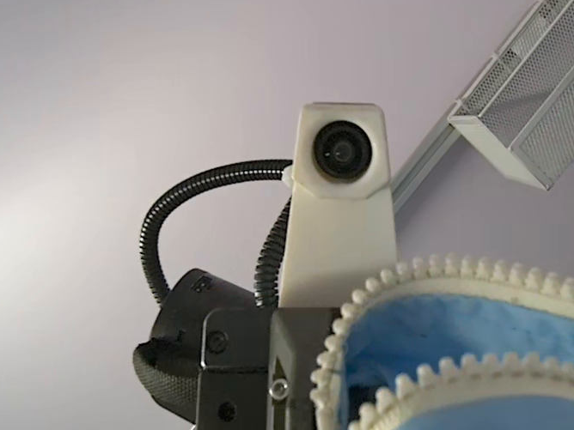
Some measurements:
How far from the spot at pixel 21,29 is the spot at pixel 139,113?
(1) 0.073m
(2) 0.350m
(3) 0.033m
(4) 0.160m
4

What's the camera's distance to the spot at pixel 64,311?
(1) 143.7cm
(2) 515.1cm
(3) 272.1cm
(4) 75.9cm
4

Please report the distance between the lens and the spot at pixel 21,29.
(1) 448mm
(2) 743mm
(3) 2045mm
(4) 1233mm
2

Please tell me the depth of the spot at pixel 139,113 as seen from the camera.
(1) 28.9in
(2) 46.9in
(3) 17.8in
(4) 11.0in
1

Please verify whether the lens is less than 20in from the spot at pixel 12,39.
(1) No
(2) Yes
1

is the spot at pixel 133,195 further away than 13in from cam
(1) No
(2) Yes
2

